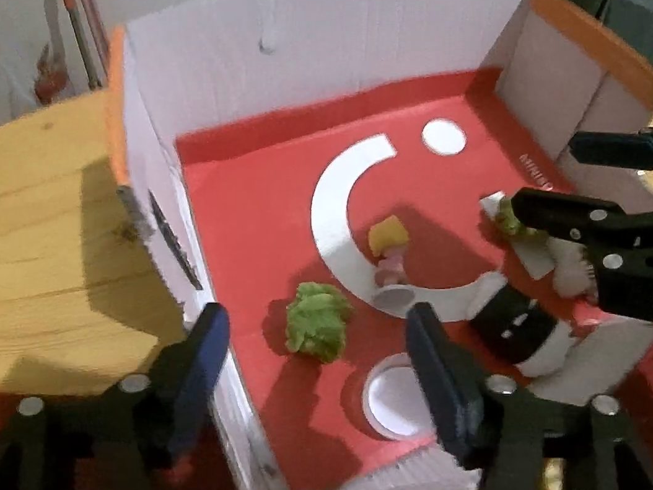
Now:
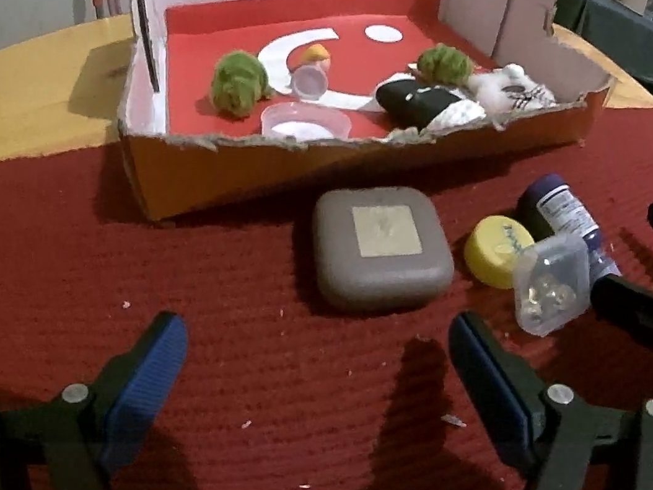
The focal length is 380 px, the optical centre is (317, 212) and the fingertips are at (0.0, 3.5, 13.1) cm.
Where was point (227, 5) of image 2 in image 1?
[254, 122]
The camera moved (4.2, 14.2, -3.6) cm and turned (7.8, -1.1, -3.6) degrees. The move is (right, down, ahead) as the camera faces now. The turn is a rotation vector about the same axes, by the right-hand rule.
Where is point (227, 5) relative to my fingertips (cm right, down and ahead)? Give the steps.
Same point in image 1: (254, 122)
Lens distortion: too large to triangulate
Depth: about 27.0 cm
Right of the camera: about -7.3 cm
Down from the camera: about -16.8 cm
From the fingertips = (right, down, depth) - fingertips = (-7.3, -16.8, 27.0) - (0.0, 3.5, 13.1) = (-7.3, -20.3, 13.9) cm
Would the fingertips close on that exact spot? no
